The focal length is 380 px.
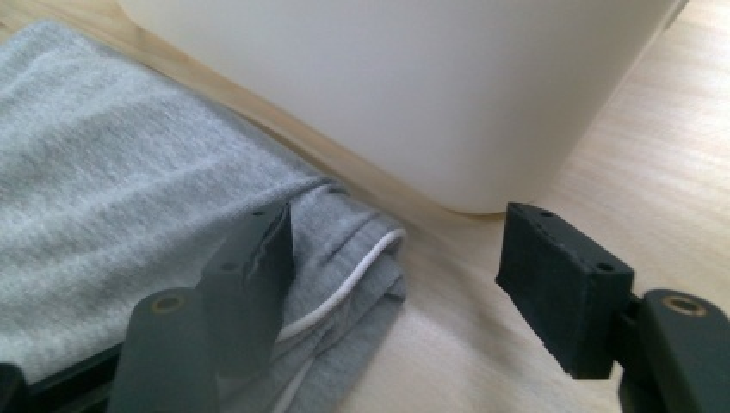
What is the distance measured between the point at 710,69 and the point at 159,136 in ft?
0.771

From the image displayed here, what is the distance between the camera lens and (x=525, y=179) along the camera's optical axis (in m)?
0.097

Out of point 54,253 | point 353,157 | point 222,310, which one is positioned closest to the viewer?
point 222,310

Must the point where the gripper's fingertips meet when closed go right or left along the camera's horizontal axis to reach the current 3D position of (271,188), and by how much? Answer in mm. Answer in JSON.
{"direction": "left", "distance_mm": 36}

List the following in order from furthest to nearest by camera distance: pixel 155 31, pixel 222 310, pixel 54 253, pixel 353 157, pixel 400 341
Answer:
1. pixel 155 31
2. pixel 353 157
3. pixel 400 341
4. pixel 54 253
5. pixel 222 310

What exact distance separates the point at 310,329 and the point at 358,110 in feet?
0.241

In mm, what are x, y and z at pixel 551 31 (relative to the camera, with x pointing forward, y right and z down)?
(74, 37, -35)

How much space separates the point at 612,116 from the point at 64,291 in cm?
19.7

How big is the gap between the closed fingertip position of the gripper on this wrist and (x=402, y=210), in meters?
0.029

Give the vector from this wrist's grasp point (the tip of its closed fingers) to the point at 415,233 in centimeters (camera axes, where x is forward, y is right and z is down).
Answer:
(2.2, 1.0, 0.3)

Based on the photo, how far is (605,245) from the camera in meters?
0.127

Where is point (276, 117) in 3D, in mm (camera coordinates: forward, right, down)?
(172, -41, -41)

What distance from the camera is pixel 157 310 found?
0.061 meters

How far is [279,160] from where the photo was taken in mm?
112

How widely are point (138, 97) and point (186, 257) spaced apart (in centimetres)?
7.2

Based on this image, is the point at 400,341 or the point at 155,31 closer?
the point at 400,341

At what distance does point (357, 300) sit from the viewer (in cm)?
9.4

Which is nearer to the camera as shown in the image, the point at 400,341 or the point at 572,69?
the point at 572,69

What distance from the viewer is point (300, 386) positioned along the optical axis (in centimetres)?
8.7

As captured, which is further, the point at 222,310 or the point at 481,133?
the point at 481,133

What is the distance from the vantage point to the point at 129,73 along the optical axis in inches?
5.80

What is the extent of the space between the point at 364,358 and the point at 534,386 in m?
0.049

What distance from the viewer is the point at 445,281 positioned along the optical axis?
0.407ft

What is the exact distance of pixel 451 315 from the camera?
0.385 feet

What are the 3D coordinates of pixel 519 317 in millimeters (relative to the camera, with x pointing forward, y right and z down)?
(116, 48, 35)

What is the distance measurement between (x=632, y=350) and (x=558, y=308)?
0.014 meters

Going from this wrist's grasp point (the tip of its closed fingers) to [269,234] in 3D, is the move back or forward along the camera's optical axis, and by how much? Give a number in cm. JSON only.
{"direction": "back", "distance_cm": 3.1}
